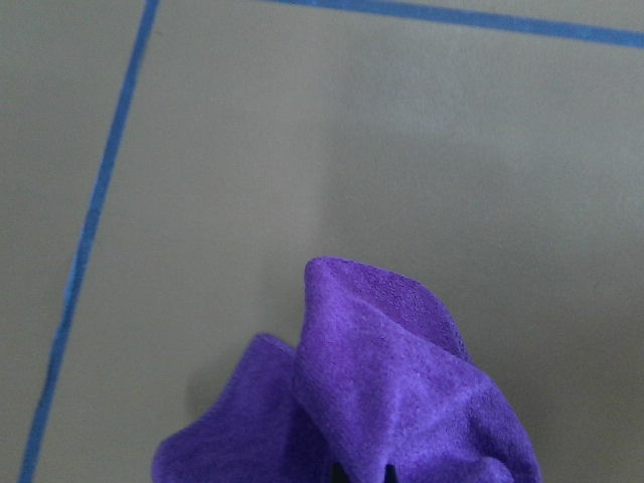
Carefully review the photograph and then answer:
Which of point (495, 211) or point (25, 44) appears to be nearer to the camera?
point (495, 211)

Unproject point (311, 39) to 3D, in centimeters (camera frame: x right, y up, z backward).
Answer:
(-0.8, 13.0, -30.2)

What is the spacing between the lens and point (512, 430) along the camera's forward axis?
17.7 cm

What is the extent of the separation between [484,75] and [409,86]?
46 mm

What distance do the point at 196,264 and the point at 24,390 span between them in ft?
0.440

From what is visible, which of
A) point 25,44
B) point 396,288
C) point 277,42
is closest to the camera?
point 396,288

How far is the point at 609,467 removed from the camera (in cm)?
25.1

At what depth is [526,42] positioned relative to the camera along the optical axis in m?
0.287

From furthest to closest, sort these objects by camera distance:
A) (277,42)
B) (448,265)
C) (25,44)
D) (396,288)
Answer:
(25,44)
(277,42)
(448,265)
(396,288)

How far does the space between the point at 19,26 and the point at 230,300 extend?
0.819 ft

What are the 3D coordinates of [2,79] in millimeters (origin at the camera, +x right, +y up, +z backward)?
(-224, 112, -323)

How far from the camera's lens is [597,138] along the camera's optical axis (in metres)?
0.275

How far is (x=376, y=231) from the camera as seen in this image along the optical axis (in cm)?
28.1

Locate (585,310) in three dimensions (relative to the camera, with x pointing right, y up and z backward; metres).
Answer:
(0.148, -0.040, -0.263)

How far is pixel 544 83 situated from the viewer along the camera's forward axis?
28.2cm

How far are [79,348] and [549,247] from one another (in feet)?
0.957

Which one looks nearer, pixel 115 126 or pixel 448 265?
pixel 448 265

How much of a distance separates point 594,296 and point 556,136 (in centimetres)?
9.6

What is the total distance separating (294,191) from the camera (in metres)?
0.290

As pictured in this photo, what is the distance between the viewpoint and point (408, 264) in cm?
27.7

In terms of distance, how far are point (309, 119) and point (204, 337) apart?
15.1 cm

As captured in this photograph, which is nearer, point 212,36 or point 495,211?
point 495,211

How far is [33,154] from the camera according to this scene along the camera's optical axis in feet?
1.026
